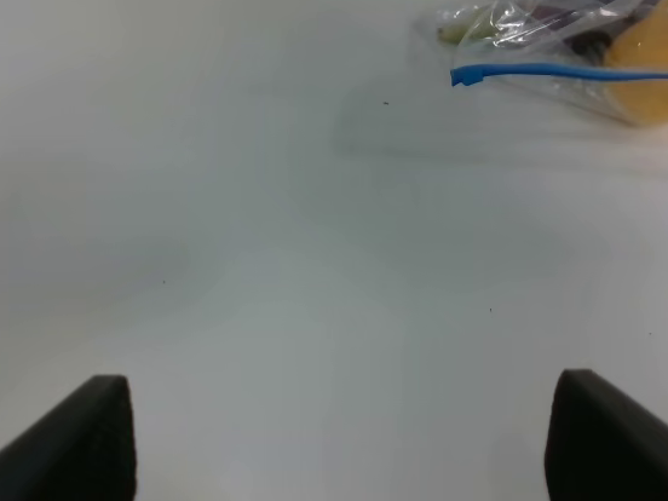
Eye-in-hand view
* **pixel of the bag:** (573, 41)
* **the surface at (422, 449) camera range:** 0.363 metres
